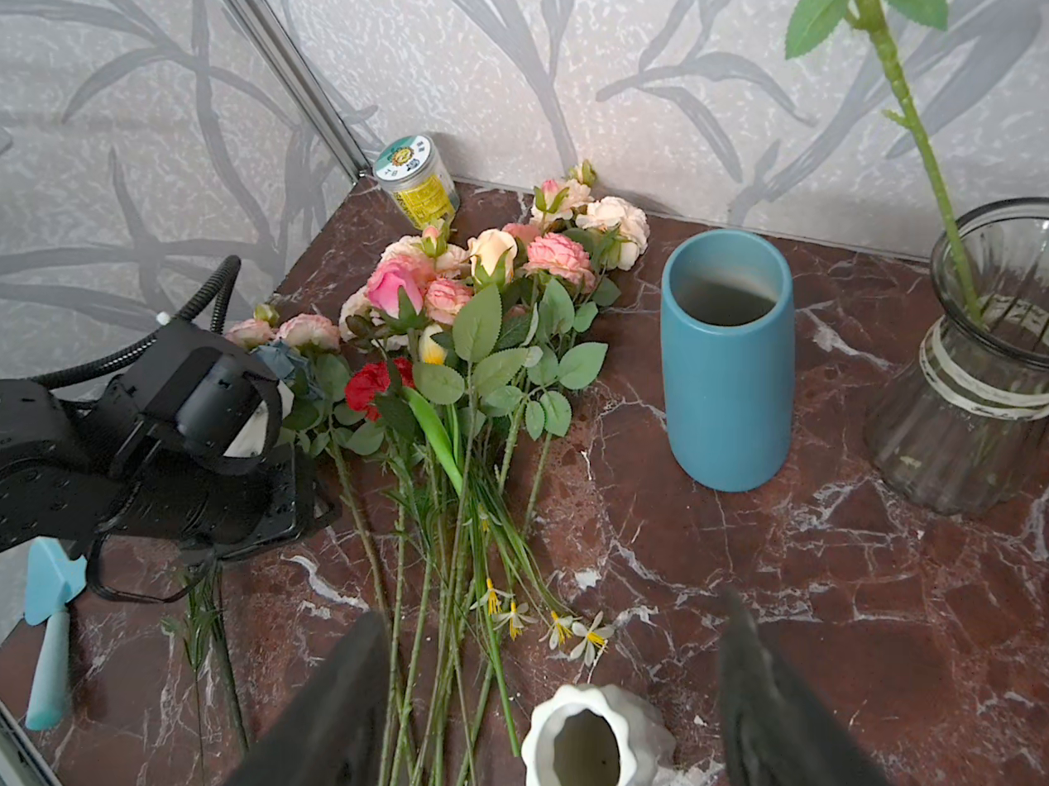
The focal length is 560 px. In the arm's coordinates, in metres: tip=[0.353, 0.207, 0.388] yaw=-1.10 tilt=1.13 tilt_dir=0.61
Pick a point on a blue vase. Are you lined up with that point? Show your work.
Blue vase: at (725, 278)
Where the gripper would land if lowered straight down: (704, 738)
Gap right in the image ≈ 0.059 m
Gap up in the image ≈ 0.216 m
Image right, in the arm's axes = (cos(yaw), sin(yaw)) = (cos(-1.10), sin(-1.10)) = (0.454, -0.891)
Image up, in the arm's axes = (-sin(yaw), cos(yaw)) = (0.891, 0.454)
Move = gap right · image right + gap up · image up = 0.059 · (0.454, -0.891) + 0.216 · (0.891, 0.454) = (0.219, 0.045) m
New position = tip + move = (0.353, 0.207) + (0.219, 0.045) = (0.572, 0.252) m
Distance to move = √(0.219² + 0.045²) = 0.224 m
Lined up (within 0.02 m)? 0.224 ≥ 0.02, so no
